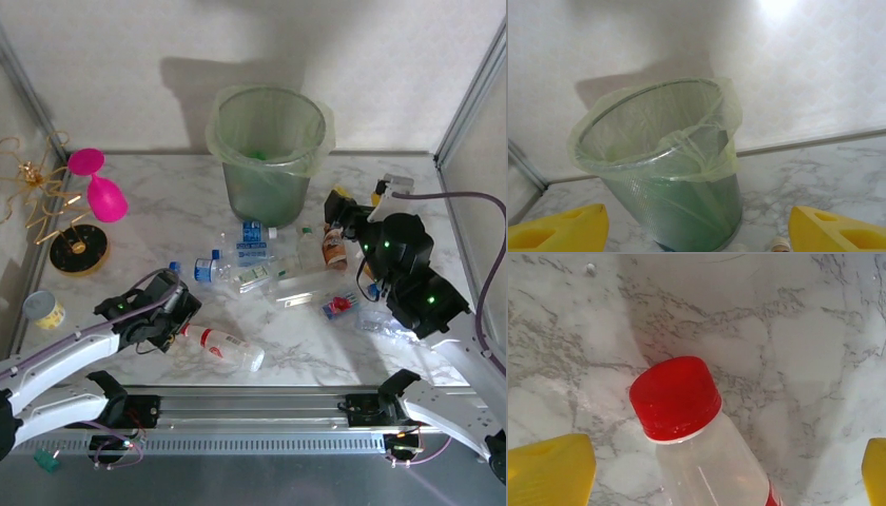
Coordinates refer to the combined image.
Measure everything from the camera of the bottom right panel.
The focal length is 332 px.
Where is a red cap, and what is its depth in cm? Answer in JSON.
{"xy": [675, 397], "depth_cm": 11.0}
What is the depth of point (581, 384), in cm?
11.9
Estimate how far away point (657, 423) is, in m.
0.110
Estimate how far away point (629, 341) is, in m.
0.121
